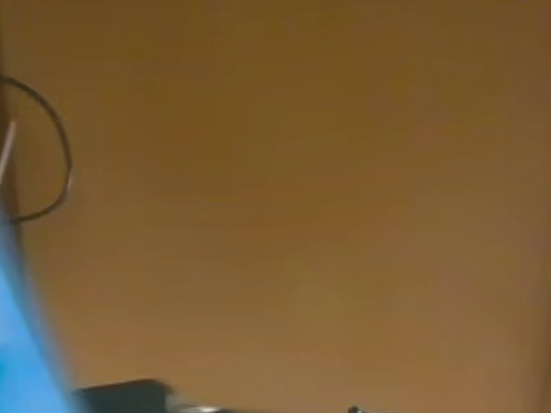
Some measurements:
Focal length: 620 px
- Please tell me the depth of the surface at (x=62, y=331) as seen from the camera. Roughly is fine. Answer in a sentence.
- Relative to the camera, the surface at (x=62, y=331) sits at a depth of 37 in.
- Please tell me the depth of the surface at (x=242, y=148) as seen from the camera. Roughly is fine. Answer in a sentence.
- Relative to the camera, the surface at (x=242, y=148) sits at a depth of 33 in.
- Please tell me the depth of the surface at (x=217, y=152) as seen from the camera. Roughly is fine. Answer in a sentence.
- Relative to the camera, the surface at (x=217, y=152) sits at a depth of 33 in.
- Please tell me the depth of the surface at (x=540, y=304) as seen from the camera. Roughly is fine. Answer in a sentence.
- Relative to the camera, the surface at (x=540, y=304) sits at a depth of 36 in.
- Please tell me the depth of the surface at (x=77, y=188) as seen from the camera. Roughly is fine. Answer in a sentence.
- Relative to the camera, the surface at (x=77, y=188) sits at a depth of 34 in.
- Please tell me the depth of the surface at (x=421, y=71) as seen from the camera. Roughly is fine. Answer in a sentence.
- Relative to the camera, the surface at (x=421, y=71) sits at a depth of 32 in.
